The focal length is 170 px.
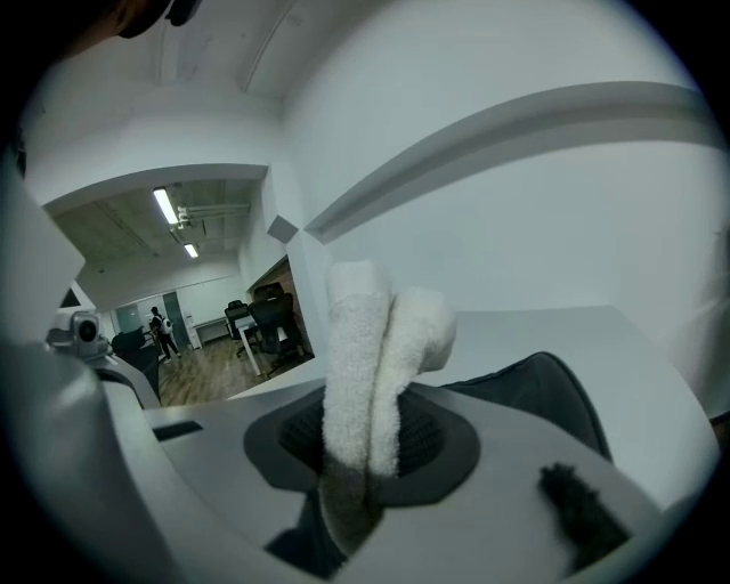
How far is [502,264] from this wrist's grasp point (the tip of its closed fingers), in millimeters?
735

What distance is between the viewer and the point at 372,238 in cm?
102.7

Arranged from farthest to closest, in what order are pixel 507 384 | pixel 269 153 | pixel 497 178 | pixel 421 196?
pixel 269 153 → pixel 421 196 → pixel 497 178 → pixel 507 384

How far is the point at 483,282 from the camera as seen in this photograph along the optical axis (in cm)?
65.1

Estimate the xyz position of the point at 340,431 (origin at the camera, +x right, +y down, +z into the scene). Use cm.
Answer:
(-1.2, 6.3, 6.5)

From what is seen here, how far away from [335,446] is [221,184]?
379.1cm

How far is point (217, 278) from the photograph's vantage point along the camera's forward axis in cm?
450.7

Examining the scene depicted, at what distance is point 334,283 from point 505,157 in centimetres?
81.4

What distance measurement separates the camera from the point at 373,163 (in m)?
0.694

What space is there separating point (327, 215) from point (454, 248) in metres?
0.858

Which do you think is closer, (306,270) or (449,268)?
(449,268)

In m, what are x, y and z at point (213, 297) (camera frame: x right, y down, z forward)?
(-4.905, 0.145, 4.431)

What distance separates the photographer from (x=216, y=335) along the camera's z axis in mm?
4480

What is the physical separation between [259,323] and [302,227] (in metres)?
1.173

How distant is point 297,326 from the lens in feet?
6.946

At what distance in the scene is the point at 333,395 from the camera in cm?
6.9

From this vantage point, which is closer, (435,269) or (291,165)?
(435,269)

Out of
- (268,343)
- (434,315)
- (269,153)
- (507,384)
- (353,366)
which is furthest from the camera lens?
(268,343)

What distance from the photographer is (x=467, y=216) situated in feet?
2.052

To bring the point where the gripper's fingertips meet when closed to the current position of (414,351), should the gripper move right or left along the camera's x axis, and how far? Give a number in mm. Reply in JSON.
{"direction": "right", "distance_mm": 31}

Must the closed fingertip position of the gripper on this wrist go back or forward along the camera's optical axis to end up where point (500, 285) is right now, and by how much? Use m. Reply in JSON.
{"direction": "forward", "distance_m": 0.496}

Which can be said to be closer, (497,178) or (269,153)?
(497,178)

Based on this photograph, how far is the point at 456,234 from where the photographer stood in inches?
26.67

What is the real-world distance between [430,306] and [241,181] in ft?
12.169

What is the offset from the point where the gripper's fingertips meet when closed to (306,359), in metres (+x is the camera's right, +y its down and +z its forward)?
(-0.856, 0.898, 2.160)

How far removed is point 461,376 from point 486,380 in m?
0.177

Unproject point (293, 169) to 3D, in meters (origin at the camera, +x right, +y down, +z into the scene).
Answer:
(-0.629, -1.052, 1.220)
